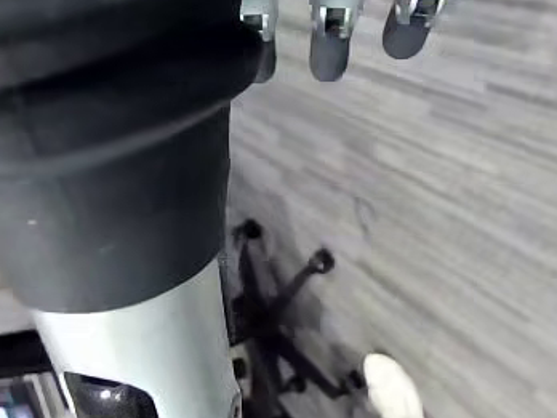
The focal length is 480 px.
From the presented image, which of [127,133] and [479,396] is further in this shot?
[479,396]

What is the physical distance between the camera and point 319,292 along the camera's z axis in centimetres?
119.3

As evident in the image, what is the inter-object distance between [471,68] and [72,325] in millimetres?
722

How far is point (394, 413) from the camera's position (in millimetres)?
1101

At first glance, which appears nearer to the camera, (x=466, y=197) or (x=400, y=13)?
(x=400, y=13)

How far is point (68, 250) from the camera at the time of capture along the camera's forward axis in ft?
0.183

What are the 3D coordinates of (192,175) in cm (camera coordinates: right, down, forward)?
(-1.1, -0.4, 5.8)

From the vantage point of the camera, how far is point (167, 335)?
0.222 ft

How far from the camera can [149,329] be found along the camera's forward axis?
0.066 m

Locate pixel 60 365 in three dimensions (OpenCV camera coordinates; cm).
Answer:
(-3.2, 2.3, 7.1)

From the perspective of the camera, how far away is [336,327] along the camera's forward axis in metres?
1.181

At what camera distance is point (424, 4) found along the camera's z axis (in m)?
0.130

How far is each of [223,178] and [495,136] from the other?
27.93 inches

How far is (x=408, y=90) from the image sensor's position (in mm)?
788

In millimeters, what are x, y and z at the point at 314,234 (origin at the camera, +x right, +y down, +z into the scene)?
(82, 58, 1134)

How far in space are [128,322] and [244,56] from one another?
38mm

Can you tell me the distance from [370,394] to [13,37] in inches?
47.69

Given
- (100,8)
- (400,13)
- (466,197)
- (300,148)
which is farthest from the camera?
(300,148)

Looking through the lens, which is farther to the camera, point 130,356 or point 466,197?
point 466,197

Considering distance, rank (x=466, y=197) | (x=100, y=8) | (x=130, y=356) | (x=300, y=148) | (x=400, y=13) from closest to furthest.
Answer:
1. (x=100, y=8)
2. (x=130, y=356)
3. (x=400, y=13)
4. (x=466, y=197)
5. (x=300, y=148)

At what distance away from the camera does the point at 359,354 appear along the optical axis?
1.137m

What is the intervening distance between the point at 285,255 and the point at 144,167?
4.040ft
